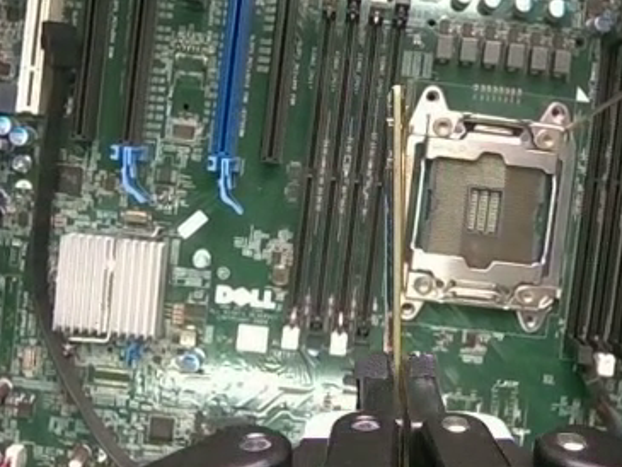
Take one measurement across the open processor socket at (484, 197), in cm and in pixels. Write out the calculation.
True span ~ 8.3 cm
Endpoints: (474, 305), (493, 117)
Span in the image = sqrt((493 - 474)**2 + (305 - 117)**2) = 189 px
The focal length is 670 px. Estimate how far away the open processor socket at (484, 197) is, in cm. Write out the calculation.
Depth = focal length * true span / span in the image = 670 * 8.3 / 189 = 29.4 cm
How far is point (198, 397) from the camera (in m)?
0.298
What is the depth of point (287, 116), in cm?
29.6
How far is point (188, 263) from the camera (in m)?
0.296
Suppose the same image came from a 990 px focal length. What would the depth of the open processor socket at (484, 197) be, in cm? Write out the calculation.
Depth = focal length * true span / span in the image = 990 * 8.3 / 189 = 43.5 cm
